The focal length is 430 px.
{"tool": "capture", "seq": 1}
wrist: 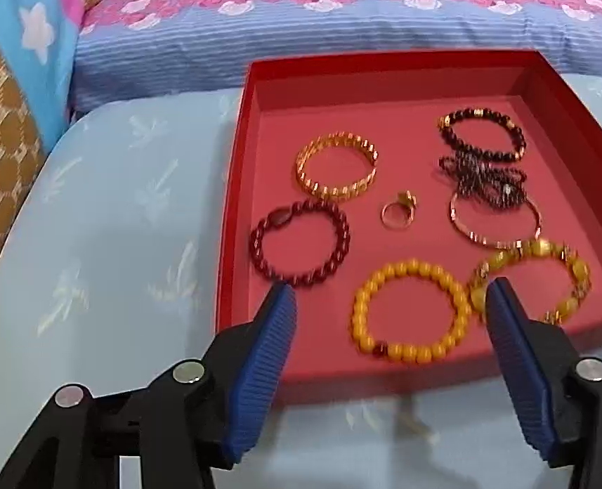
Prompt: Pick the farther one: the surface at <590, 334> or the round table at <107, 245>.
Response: round table at <107, 245>

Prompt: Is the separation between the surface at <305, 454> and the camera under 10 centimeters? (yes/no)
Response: No

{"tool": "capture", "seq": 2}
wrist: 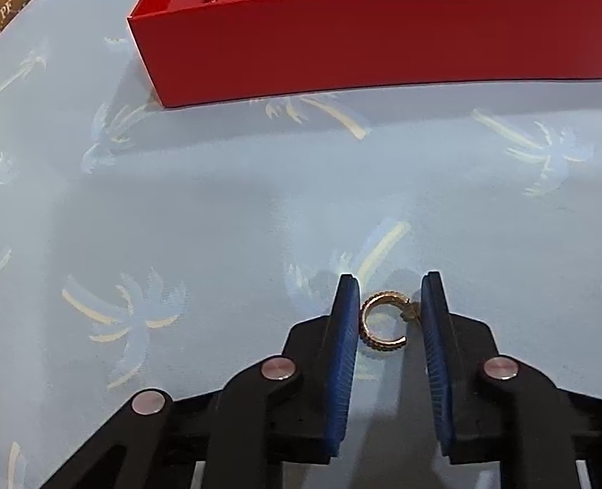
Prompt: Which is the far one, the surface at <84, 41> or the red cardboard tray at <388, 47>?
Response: surface at <84, 41>

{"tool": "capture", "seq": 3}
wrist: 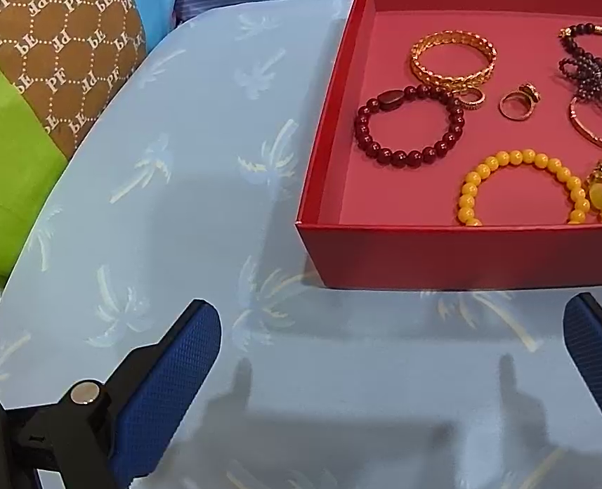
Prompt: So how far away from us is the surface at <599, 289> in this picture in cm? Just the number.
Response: 15.1

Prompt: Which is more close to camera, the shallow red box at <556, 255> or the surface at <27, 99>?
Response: shallow red box at <556, 255>

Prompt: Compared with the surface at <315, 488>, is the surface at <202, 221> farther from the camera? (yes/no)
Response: Yes

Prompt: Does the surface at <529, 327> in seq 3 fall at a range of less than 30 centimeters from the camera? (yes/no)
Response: Yes

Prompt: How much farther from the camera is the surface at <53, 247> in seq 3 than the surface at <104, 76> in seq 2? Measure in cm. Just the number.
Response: 3.6

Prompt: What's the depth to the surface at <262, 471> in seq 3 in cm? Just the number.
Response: 15.3

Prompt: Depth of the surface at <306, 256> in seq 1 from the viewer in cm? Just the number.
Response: 25.6

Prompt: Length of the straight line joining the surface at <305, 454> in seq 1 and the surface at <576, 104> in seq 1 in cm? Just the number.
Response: 28.2

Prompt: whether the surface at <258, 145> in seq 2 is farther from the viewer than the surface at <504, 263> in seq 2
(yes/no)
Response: Yes

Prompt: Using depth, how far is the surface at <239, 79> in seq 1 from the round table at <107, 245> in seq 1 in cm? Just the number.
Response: 21.3

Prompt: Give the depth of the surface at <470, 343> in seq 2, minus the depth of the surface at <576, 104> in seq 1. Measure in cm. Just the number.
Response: -16.2

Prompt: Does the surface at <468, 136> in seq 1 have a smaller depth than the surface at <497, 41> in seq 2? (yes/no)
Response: No

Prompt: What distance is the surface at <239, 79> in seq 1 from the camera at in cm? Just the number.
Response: 39.6

